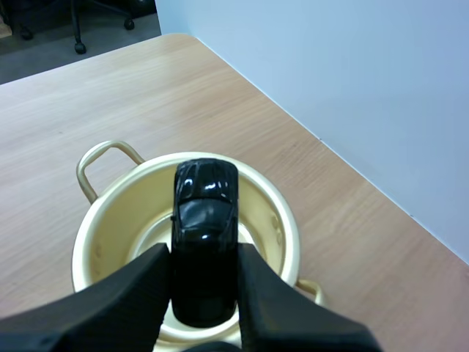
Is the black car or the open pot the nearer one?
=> black car
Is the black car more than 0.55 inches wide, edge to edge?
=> yep
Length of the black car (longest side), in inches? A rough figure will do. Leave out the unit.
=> 3
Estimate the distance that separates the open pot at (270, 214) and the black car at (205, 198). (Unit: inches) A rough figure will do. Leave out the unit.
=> 5
